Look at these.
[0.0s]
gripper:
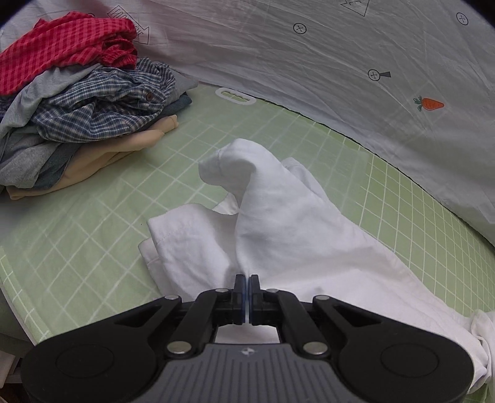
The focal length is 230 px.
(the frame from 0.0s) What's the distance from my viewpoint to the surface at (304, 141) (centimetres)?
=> 42.0 cm
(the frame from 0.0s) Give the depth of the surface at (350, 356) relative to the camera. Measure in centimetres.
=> 5.4 cm
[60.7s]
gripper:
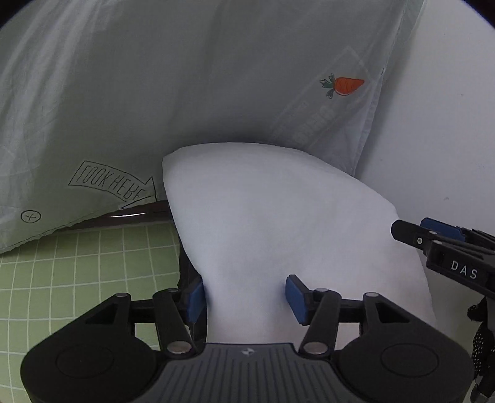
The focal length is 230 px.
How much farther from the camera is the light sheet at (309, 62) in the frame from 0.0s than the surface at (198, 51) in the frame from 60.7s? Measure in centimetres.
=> 26.1 cm
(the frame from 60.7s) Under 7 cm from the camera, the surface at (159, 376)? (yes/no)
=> Yes
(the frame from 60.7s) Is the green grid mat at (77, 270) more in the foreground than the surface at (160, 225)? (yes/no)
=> Yes
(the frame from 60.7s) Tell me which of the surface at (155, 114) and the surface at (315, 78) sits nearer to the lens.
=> The surface at (155, 114)
